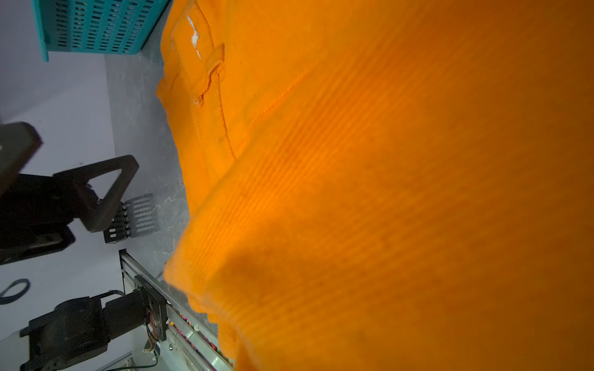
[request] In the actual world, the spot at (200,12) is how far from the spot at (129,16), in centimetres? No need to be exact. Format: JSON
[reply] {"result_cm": 18}
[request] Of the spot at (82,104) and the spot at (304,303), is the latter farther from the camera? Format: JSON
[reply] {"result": false}
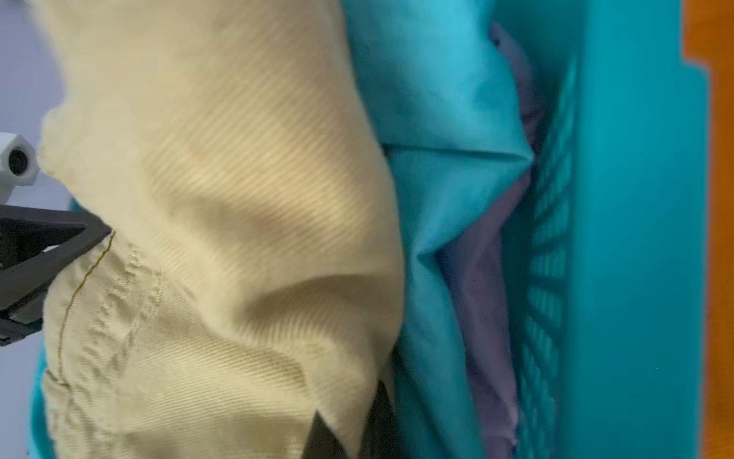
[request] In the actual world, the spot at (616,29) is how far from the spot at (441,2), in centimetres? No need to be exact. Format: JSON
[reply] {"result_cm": 4}
